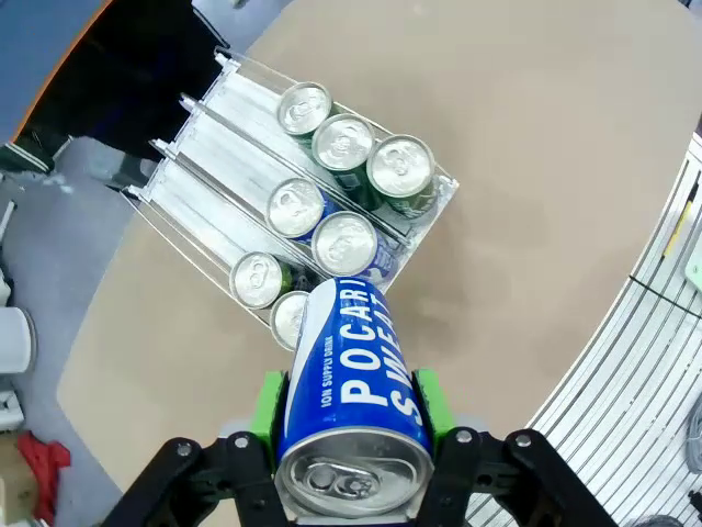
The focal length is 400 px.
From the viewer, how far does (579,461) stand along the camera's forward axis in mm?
478

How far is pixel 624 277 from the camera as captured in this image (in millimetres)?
374

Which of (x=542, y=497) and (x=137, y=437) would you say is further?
(x=137, y=437)

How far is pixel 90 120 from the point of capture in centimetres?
58.3

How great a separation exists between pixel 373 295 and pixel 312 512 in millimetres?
116

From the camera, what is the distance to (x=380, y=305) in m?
0.20

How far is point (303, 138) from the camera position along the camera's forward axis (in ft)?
1.09

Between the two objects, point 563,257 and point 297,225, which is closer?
point 297,225

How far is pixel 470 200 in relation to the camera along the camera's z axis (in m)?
0.42

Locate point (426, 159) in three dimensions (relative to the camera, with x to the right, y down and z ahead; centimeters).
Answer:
(5.7, -8.2, 29.7)

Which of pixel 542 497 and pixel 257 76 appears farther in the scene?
pixel 257 76

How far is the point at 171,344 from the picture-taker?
0.50 metres

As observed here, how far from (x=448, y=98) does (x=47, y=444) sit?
2675 mm

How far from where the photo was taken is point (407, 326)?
431 mm

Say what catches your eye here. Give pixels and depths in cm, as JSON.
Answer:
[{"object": "blue can", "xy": [351, 358], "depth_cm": 13.8}]

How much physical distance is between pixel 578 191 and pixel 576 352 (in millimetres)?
182

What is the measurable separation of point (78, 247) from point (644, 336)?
2260 mm

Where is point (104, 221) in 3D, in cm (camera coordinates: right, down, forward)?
(-123.0, -21.9, 168.5)
